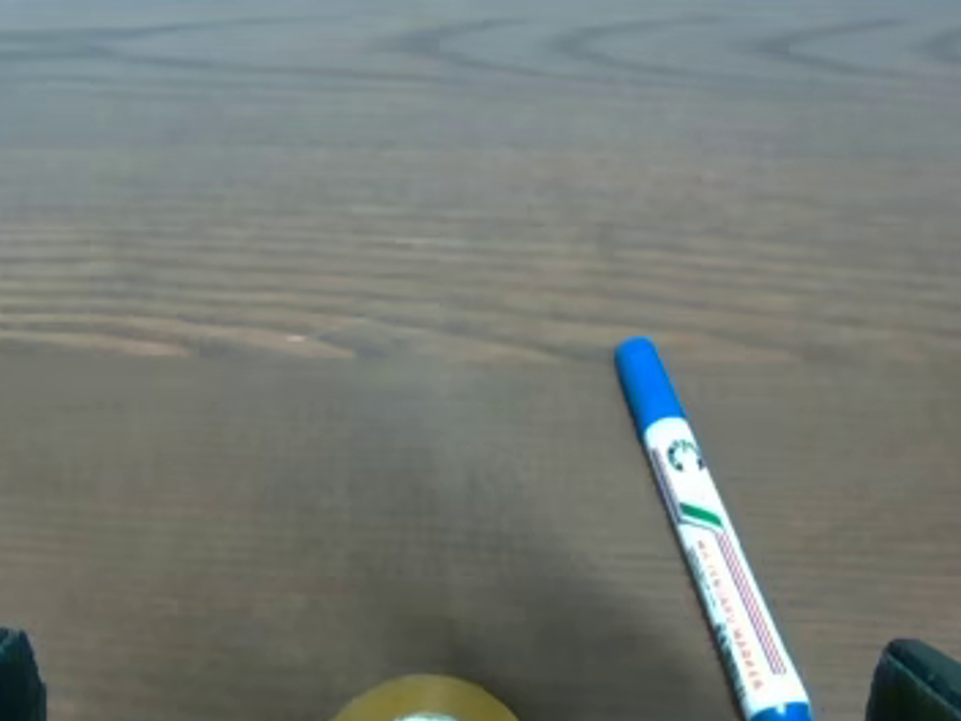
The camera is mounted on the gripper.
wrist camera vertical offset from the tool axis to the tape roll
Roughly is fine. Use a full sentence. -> According to the wrist camera, the tape roll sits relative to the claw's center line at 0.10 meters down.
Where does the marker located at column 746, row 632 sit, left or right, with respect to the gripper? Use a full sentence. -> To bring the tool in line with the marker, nudge it right.
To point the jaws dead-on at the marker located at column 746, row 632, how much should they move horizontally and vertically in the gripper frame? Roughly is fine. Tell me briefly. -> It's 0.08 meters right and 0.09 meters down.
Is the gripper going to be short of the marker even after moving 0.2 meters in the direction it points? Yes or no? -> no
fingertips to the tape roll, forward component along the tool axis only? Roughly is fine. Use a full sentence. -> Measured along the approach axis, the fingertips are short of the tape roll by 0.09 meters.
